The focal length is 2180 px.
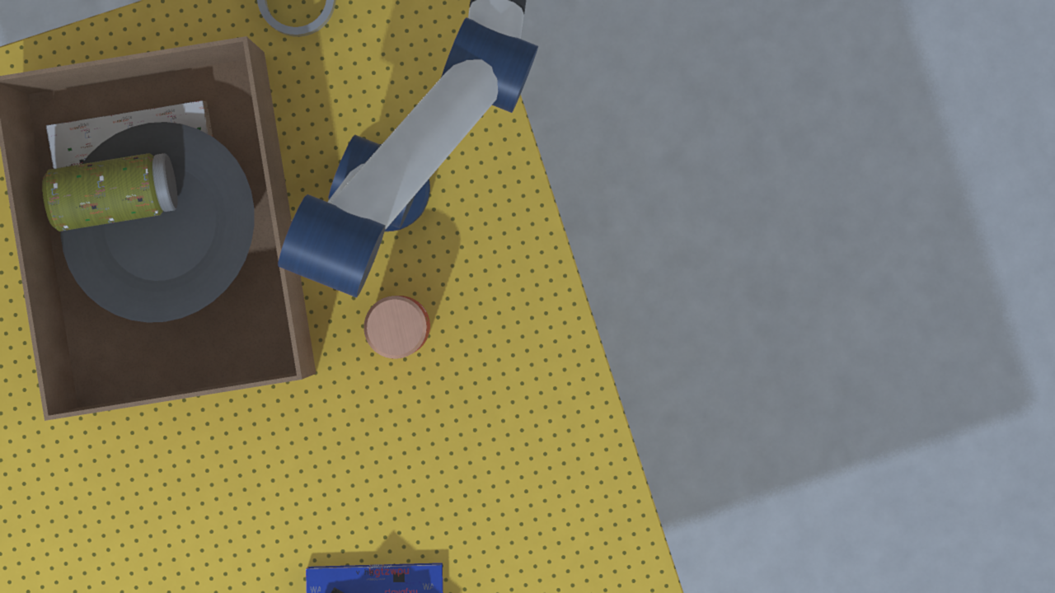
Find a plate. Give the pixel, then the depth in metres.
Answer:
[169,244], 2.611 metres

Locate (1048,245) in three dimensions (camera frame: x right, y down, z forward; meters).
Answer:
(0.867, -0.084, 3.620)

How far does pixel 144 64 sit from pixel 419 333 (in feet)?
1.492

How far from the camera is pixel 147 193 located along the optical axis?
2549mm

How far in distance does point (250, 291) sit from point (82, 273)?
0.672ft

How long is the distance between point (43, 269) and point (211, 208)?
0.213m

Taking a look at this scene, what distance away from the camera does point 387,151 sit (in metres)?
2.314

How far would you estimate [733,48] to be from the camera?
361.8cm

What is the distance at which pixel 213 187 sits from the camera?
2.607 m

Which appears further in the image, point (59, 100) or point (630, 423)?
point (630, 423)

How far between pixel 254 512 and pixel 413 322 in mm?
329

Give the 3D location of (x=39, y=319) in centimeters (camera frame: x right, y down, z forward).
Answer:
(-56.9, 2.6, 253.6)

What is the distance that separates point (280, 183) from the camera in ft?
8.579

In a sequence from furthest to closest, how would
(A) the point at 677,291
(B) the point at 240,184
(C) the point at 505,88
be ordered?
(A) the point at 677,291 > (B) the point at 240,184 > (C) the point at 505,88

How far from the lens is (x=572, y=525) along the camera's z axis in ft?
8.774

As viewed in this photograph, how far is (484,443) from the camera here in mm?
2674

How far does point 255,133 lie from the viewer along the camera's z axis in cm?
266.9

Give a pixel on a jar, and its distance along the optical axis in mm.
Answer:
(110, 191), 2548 mm
